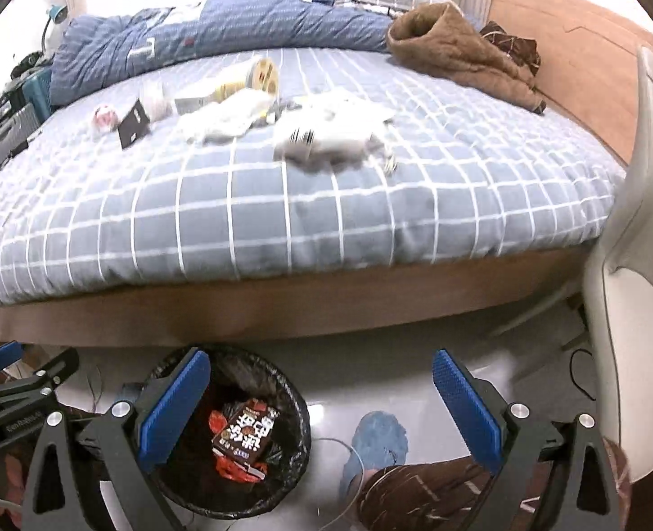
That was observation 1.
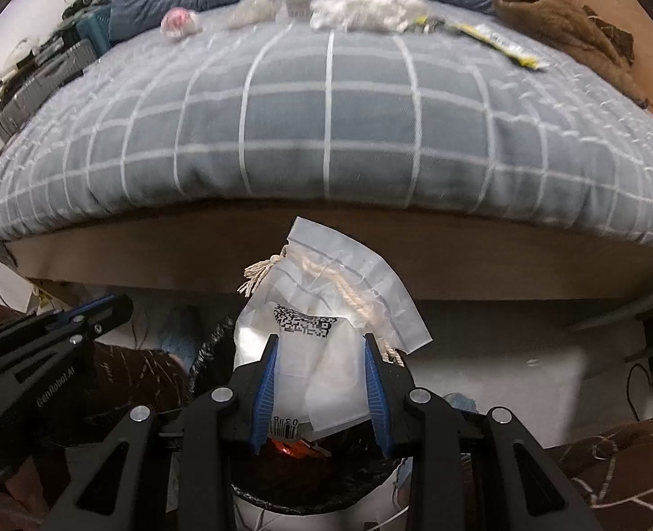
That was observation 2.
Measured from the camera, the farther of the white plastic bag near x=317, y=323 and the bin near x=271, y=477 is the bin.
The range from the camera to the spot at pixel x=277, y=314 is 0.12 m.
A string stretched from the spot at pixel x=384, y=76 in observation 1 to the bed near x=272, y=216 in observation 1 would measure 0.49 m.
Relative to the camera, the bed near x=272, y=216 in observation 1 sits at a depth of 0.23 m.
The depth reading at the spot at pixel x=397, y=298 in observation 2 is 0.13 m.
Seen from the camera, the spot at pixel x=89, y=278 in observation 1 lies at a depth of 0.21 m.
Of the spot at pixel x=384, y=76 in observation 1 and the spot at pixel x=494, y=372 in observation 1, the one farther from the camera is the spot at pixel x=494, y=372 in observation 1.
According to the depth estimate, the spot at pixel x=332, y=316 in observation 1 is 0.38 m from the camera.
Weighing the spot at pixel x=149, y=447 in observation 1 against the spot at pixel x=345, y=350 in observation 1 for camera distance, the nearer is the spot at pixel x=149, y=447 in observation 1.
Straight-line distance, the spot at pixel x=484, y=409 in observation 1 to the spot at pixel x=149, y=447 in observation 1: 0.10 m.
